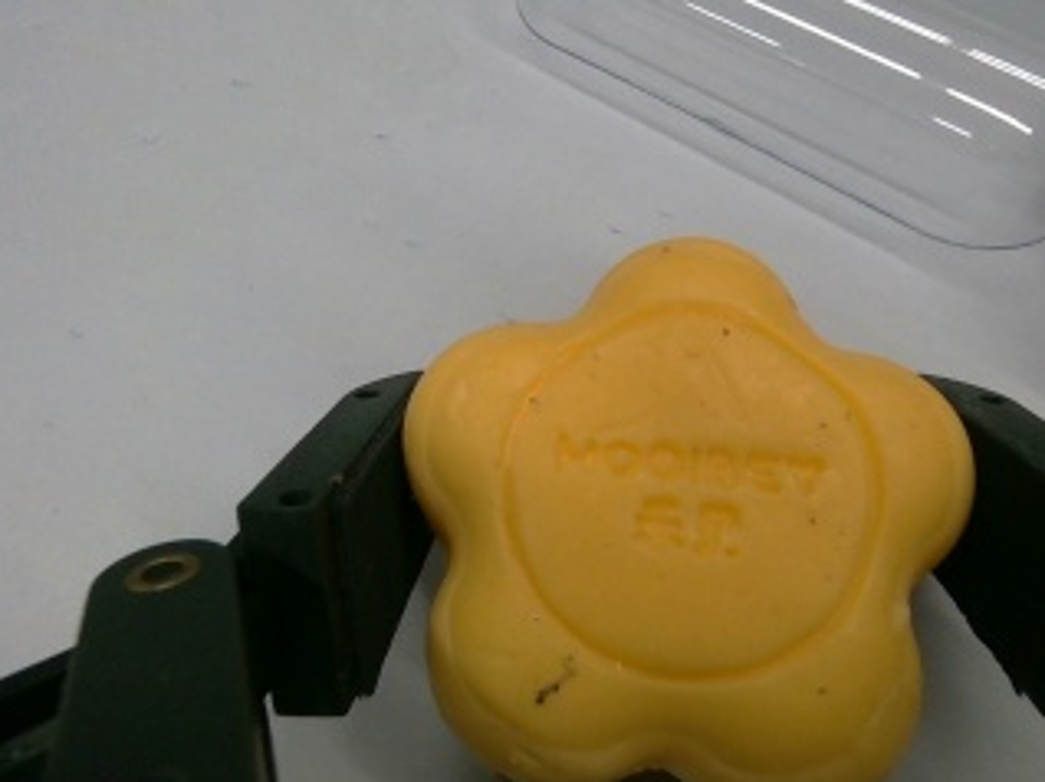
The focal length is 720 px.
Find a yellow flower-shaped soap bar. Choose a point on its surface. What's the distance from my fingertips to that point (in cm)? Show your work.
Where the fingertips would meet: at (663, 435), depth ≈ 11.2 cm
Yellow flower-shaped soap bar: at (691, 474), depth ≈ 6.5 cm
Forward = object depth − fingertip depth = 6.5 − 11.2 = -4.7 cm
Right of the fingertips ≈ -0.1 cm
Down from the fingertips ≈ 0.1 cm
Straight-line distance = √(forward² + right² + down²) = √((-4.7)² + (-0.1)² + 0.1²) = 4.7 cm
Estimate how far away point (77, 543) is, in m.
0.10
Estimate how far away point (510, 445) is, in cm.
6.7
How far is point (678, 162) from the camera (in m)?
0.14
